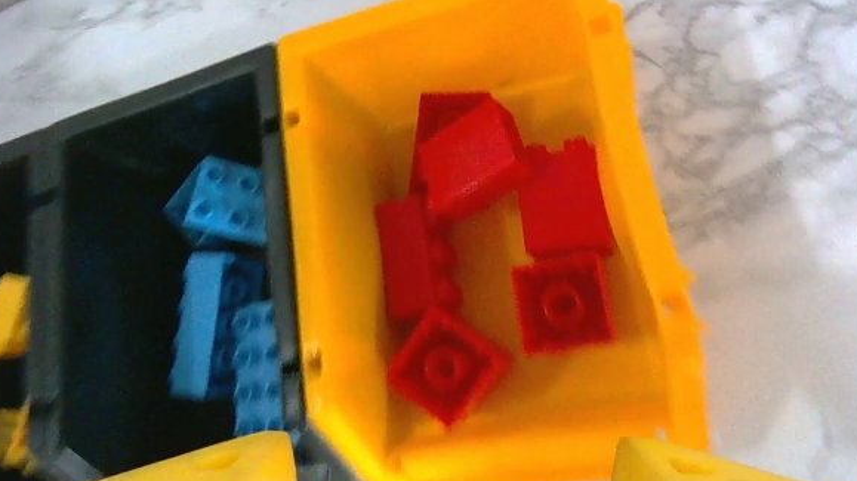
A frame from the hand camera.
The 3D distance between the blue lego at column 216, row 206 and the red lego at column 446, row 367 comes to thirteen centimetres.
Edge to edge, the red lego at column 446, row 367 spans three centimetres.
